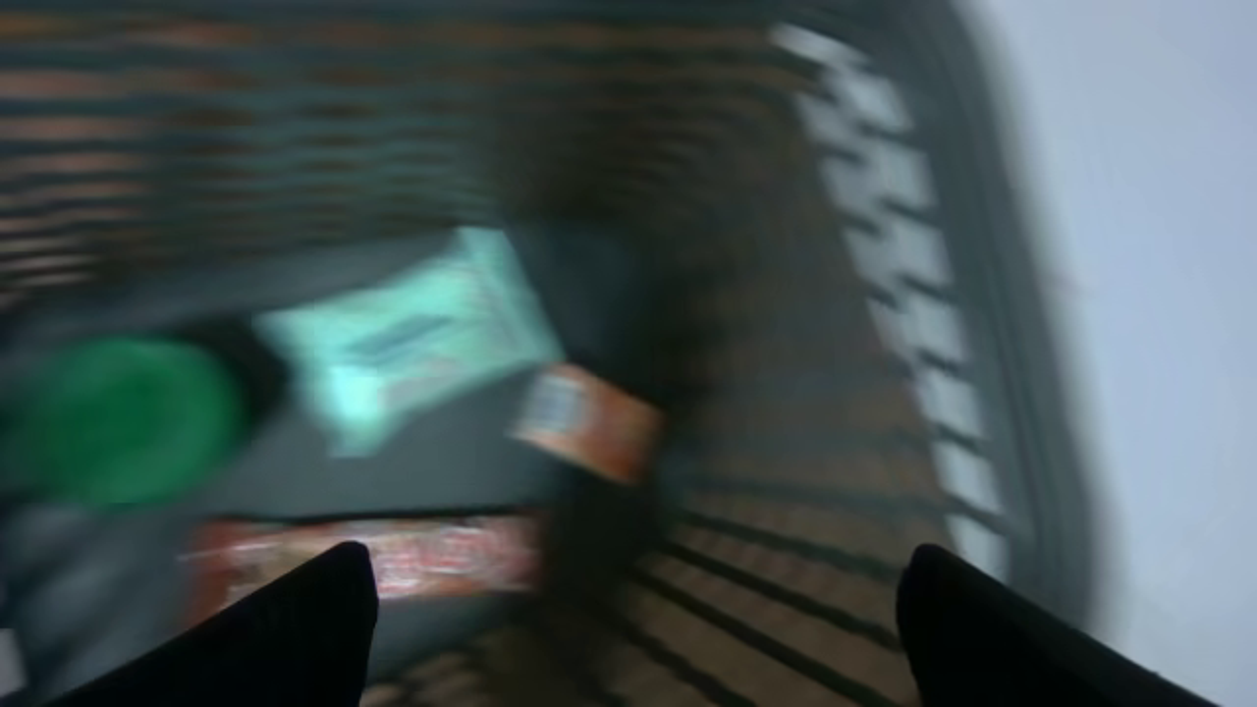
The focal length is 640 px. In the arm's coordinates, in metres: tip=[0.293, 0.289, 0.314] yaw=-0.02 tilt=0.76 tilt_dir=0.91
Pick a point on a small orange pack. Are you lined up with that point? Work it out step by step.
Small orange pack: at (586, 417)
Spot straight below the gripper: (362, 473)
Offset right in the picture ≈ 0.128 m
Offset up in the picture ≈ 0.035 m
Picture right, in the arm's axes = (cos(yaw), sin(yaw)) = (cos(-0.02), sin(-0.02)) = (1.000, -0.020)
Picture up, in the arm's axes = (-sin(yaw), cos(yaw)) = (0.020, 1.000)
Move = offset right × picture right + offset up × picture up = 0.128 × (1.000, -0.020) + 0.035 × (0.020, 1.000) = (0.129, 0.032) m
Target = tip + move = (0.293, 0.289) + (0.129, 0.032) = (0.422, 0.321) m
Distance to move = √(0.129² + 0.032²) = 0.133 m
Lined up (within 0.02 m)? 0.133 ≥ 0.02, so no
